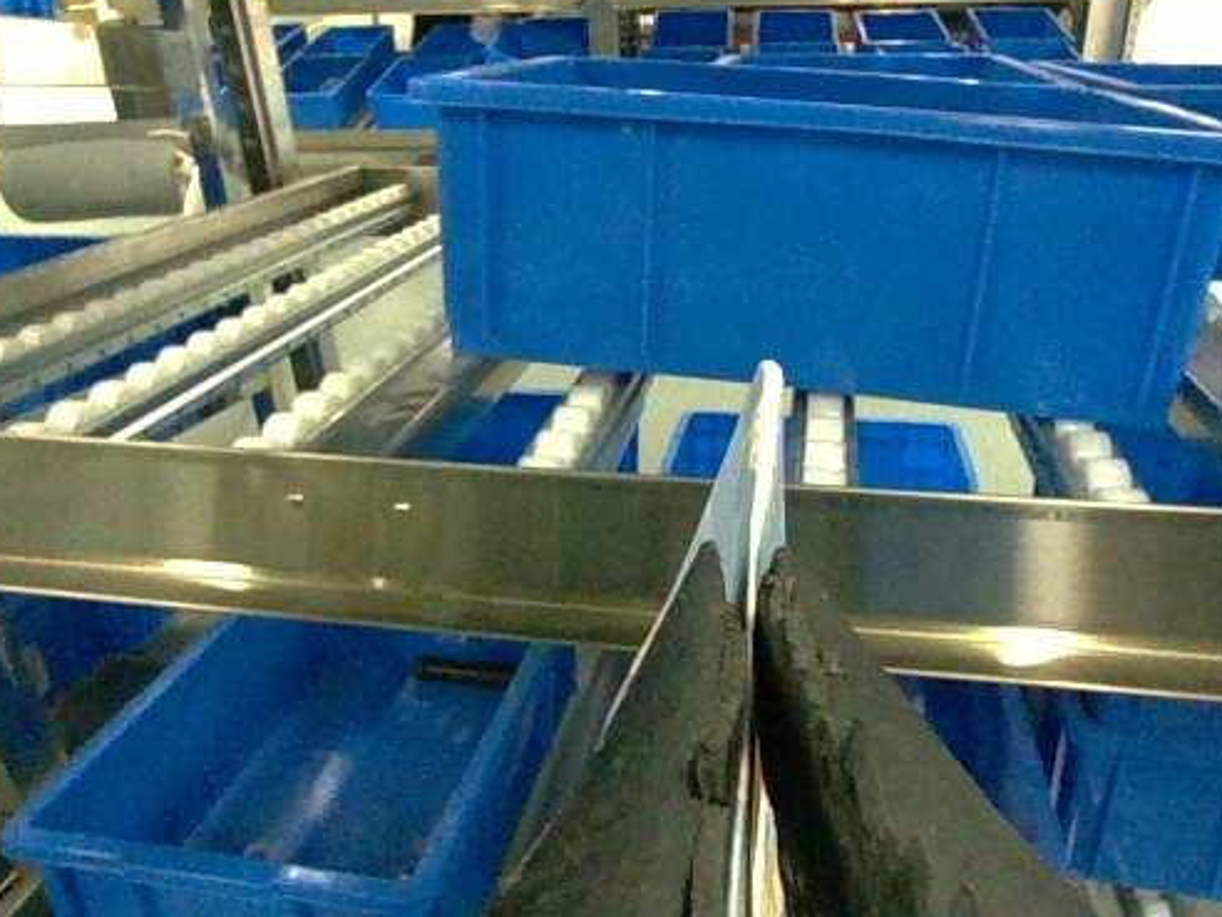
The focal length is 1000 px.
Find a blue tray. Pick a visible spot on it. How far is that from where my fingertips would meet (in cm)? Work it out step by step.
Where the fingertips would meet: pixel (749, 565), depth ≈ 10.1 cm
Blue tray: pixel (930, 200), depth ≈ 54.5 cm
Forward = object depth - fingertip depth = 54.5 - 10.1 = 44.4 cm
Right of the fingertips ≈ 13.8 cm
Down from the fingertips ≈ -10.0 cm
Straight-line distance = √(forward² + right² + down²) = √(44.4² + 13.8² + (-10.0)²) = 47.6 cm
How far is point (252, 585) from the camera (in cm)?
53.5
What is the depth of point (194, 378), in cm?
79.5
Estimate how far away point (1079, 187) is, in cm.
53.4
